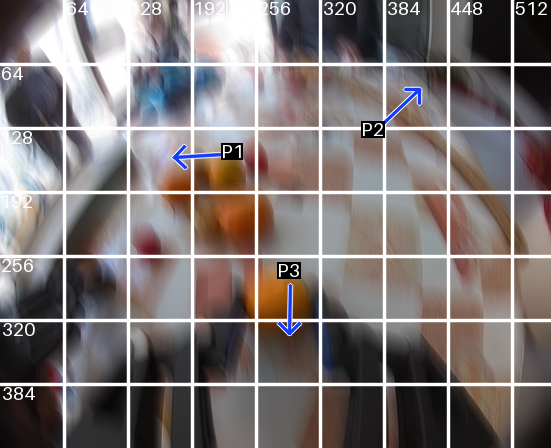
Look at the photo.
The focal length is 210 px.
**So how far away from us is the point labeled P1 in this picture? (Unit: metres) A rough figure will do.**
0.24

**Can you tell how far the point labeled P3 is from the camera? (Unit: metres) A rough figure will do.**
0.10

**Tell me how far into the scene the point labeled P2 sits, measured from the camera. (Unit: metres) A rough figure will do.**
0.30

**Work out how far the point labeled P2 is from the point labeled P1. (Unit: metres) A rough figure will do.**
0.49

